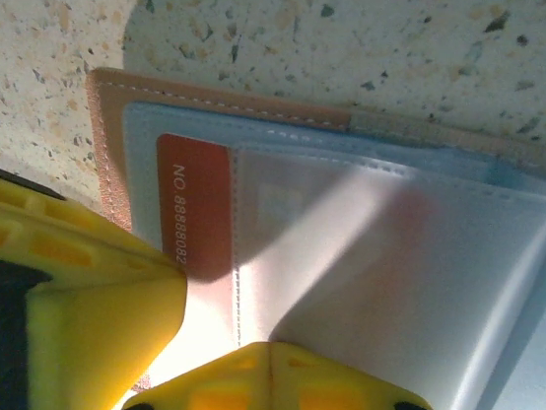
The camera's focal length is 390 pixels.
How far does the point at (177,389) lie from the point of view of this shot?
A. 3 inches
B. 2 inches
A.
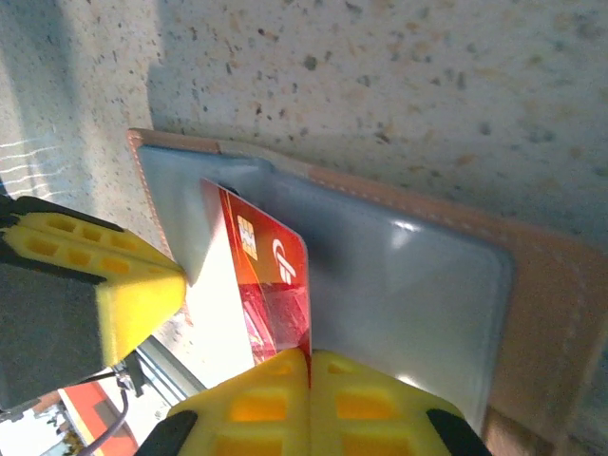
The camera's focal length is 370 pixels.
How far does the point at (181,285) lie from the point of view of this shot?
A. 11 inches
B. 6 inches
B.
